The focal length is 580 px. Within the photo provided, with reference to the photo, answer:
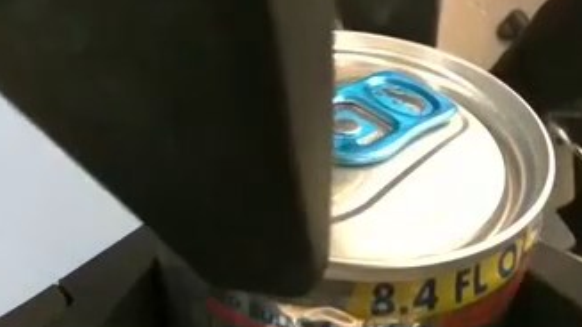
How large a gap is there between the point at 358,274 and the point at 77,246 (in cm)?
32.5

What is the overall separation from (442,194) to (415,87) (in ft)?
0.068

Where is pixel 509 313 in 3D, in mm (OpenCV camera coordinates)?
(31, 22, 85)

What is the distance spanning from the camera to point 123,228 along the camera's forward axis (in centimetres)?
37.9

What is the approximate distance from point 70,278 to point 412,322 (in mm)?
46

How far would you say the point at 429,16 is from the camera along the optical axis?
0.115m

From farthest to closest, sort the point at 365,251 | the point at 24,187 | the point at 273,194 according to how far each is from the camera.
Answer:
the point at 24,187
the point at 365,251
the point at 273,194

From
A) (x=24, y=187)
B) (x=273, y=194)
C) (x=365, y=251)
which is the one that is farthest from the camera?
(x=24, y=187)

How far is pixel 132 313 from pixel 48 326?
0.037 feet

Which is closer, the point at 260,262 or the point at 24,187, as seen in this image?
the point at 260,262

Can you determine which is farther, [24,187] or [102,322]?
[24,187]

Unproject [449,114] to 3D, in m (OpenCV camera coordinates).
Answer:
(0.024, -0.008, 0.090)

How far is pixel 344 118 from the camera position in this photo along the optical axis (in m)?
0.090

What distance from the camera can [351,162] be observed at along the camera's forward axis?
0.276 ft

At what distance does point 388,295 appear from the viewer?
76 millimetres

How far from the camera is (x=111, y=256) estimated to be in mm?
84

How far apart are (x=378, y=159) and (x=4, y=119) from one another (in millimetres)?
369

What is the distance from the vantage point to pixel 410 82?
95mm

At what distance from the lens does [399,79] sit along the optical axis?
0.314ft

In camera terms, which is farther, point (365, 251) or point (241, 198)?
point (365, 251)

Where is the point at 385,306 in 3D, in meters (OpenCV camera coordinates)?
(0.012, 0.019, 0.077)

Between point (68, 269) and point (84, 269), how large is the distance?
0.303 metres

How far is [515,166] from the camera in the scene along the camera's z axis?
0.279ft
